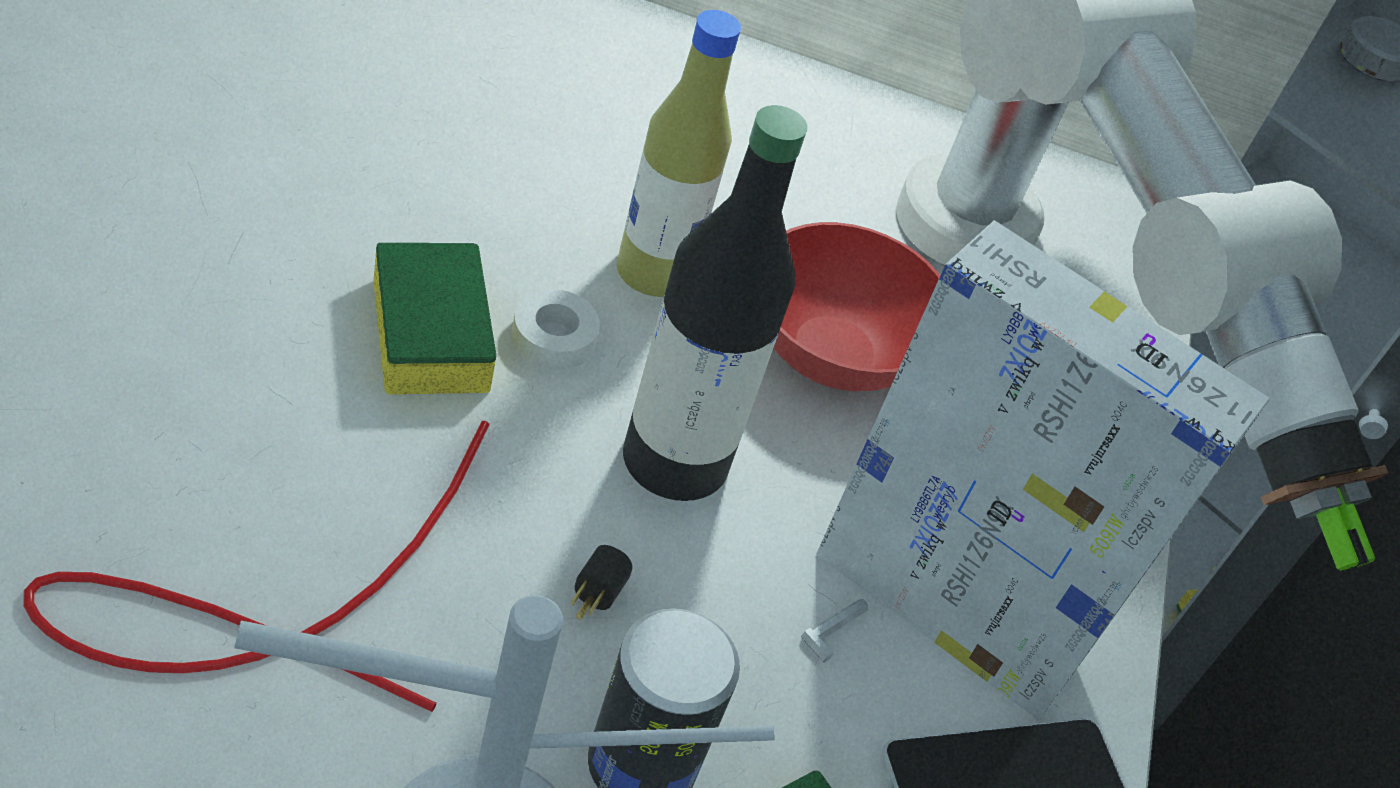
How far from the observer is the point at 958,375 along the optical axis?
0.922m

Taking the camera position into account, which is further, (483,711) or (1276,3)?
(1276,3)

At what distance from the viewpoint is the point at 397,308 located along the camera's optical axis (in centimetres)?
110.3

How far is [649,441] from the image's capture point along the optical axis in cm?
106.4

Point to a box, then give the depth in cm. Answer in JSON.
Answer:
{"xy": [1030, 465], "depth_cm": 92.4}

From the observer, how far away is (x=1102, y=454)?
0.887 m

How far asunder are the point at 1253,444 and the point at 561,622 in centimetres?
53.4

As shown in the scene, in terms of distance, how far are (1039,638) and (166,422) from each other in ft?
1.892

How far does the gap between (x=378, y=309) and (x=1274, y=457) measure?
612mm

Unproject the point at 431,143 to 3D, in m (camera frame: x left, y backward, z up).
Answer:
(0.214, -1.281, 0.200)

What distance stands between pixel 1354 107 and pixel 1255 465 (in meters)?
0.527

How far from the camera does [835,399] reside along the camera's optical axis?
3.895 feet

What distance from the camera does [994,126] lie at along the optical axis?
1.237 m

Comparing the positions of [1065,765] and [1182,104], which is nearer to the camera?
[1065,765]

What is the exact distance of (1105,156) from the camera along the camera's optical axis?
145.0 cm

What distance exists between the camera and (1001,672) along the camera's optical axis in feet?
3.388

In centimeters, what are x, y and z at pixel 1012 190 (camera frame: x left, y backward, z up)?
(-24.9, -127.7, 16.2)

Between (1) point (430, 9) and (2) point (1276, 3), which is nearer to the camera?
(2) point (1276, 3)
